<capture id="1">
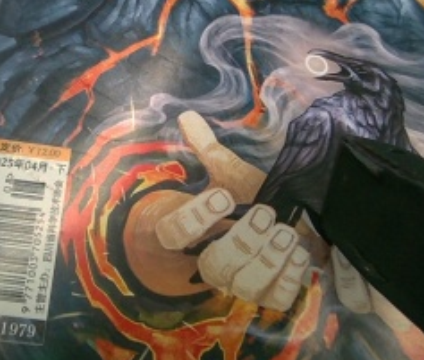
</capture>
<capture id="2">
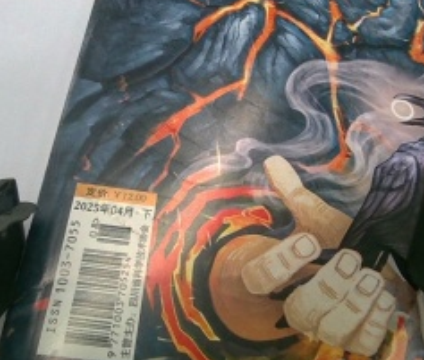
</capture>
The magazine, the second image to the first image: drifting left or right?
left

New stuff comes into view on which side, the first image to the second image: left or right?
left

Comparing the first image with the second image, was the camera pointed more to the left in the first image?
no

